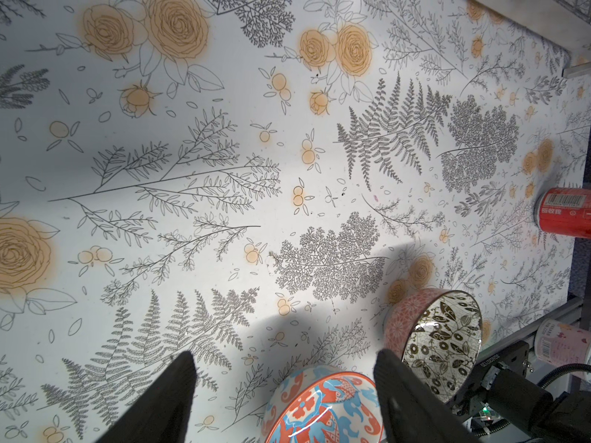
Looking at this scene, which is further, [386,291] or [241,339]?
[386,291]

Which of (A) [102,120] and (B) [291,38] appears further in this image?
(B) [291,38]

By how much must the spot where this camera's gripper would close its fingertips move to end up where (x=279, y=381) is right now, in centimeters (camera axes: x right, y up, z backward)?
(-1.1, -9.6, -14.8)

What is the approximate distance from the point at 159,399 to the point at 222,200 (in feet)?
0.46

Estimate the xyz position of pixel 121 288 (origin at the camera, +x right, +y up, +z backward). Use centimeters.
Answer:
(-12.4, -4.5, -17.1)

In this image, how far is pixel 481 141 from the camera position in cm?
32.4

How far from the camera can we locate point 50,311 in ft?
0.51

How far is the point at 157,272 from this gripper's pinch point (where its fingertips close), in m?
0.13

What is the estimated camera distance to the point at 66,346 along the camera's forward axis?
0.16 m

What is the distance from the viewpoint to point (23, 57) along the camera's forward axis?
0.436ft

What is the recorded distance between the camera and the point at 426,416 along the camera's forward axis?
63 mm

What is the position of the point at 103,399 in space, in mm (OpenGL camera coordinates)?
(-142, -123, -176)

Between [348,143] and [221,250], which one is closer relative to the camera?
[221,250]

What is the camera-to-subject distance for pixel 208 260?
0.20 metres

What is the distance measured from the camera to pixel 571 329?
446 millimetres

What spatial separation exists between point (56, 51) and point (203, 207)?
0.12 meters

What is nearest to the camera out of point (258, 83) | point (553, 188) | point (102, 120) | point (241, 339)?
point (102, 120)

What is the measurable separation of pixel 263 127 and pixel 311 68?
0.06m

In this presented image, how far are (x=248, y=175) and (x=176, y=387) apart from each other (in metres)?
0.15

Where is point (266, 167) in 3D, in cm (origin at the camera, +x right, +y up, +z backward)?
(-2.5, 4.2, -20.6)

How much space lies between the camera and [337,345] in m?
0.27

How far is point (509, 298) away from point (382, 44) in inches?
16.14

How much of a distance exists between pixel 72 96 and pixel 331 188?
0.651ft

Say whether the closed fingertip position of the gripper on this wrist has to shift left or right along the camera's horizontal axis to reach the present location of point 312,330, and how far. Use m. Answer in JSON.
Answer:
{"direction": "right", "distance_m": 0.022}

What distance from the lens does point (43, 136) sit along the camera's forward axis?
141 mm

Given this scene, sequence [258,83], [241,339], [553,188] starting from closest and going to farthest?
[258,83] < [241,339] < [553,188]

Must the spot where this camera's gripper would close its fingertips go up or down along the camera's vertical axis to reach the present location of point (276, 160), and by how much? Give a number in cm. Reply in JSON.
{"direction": "up", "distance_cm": 9.8}
